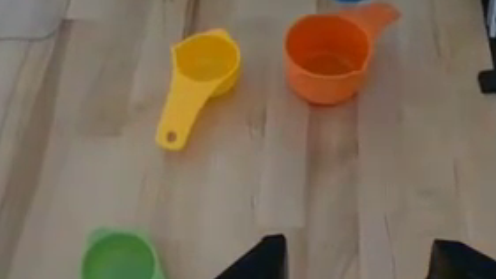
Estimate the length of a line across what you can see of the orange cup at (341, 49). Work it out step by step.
Real size ≈ 8.5 cm
Opposite edges: (295, 25), (368, 64)
Apparent size = √((368 − 295)² + (64 − 25)²) = 83 px
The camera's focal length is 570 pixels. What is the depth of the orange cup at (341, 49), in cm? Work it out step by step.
Depth = focal length × real size / apparent size = 570 × 8.5 / 83 = 58.4 cm
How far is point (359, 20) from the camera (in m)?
0.61
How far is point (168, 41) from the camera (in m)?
0.62
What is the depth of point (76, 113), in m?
0.57
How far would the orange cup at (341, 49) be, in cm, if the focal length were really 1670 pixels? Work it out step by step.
Depth = focal length × real size / apparent size = 1670 × 8.5 / 83 = 171.0 cm
